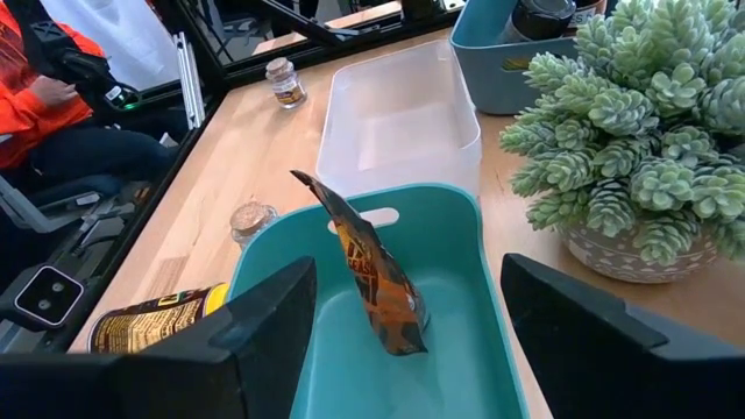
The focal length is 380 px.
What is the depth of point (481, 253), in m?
0.205
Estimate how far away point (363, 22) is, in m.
0.622
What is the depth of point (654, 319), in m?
0.065
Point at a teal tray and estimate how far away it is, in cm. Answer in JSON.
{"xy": [456, 383], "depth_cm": 21.8}
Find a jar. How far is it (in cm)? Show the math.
Position in the image: (288, 89)
Endpoints: (274, 60), (296, 106)
Size in the image = √((296 - 274)² + (106 - 60)²) = 51 px
Physical size ≈ 6.6 cm
Depth = focal length × physical size / size in the image = 380 × 6.6 / 51 = 49.2 cm
